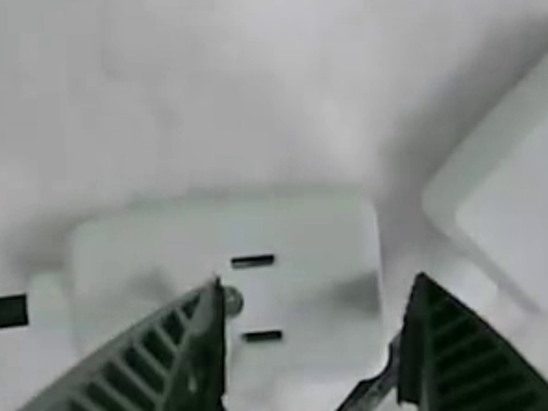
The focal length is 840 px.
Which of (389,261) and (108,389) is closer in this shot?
(108,389)

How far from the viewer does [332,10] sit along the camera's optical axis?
0.449 feet

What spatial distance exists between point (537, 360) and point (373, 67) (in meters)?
0.06

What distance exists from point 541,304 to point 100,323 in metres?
0.07

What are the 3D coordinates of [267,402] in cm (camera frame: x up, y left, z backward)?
(-3.4, 0.1, -14.9)

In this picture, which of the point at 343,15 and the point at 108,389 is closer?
the point at 108,389

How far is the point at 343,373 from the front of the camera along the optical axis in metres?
0.13

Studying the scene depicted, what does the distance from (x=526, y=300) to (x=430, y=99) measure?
0.04m

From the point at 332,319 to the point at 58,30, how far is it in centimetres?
6.3

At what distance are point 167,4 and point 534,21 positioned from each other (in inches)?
2.40

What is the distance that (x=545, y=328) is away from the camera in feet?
0.49

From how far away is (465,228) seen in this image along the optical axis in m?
0.13

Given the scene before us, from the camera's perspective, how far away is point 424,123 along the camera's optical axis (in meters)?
0.14

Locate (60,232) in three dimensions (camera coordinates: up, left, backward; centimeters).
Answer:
(-0.4, 3.6, -14.1)

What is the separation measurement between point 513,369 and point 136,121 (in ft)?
0.23

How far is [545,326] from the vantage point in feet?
0.49

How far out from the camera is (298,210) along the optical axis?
12.6 centimetres

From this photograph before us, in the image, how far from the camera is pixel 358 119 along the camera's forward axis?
141 mm

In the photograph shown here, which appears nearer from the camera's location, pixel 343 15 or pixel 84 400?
pixel 84 400

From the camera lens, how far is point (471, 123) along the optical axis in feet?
0.47

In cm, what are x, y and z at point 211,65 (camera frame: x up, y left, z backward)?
(2.3, 1.0, -13.7)
